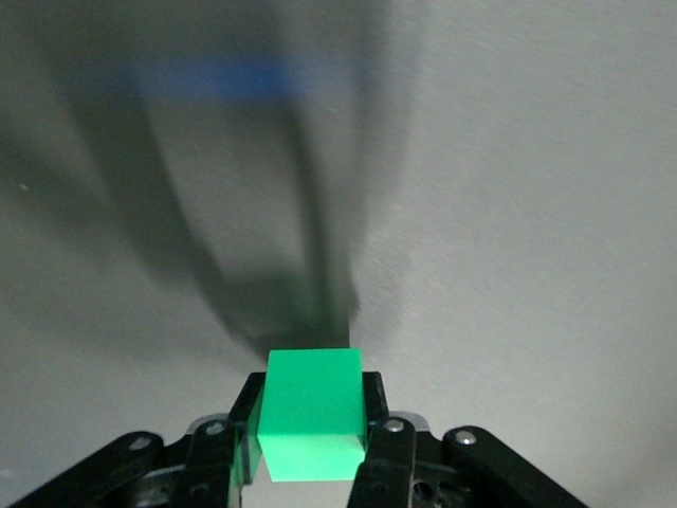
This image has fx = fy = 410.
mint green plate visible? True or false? False
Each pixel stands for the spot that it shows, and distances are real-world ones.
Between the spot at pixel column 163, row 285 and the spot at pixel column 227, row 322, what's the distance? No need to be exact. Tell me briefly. ~3 centimetres
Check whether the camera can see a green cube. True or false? True
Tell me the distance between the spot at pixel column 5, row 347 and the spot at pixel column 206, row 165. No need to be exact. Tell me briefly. approx 11 centimetres
